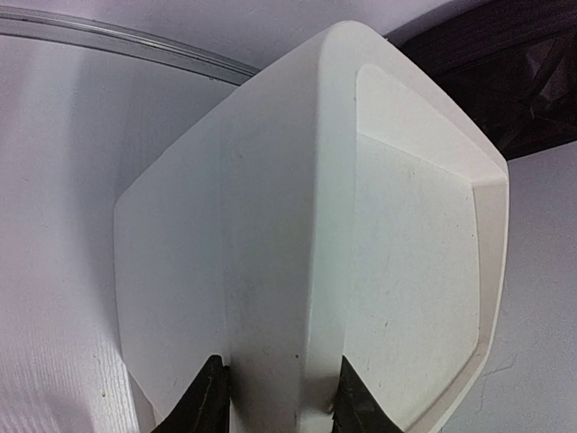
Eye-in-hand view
Estimate the true distance between pixel (350,41) and pixel (263,399). Report lengths in cm.
Answer:
11
What's the camera depth reading for pixel (515,36) in cm?
Answer:
24
From this vantage point, how far off is pixel (350,41) in cm?
Answer:
8
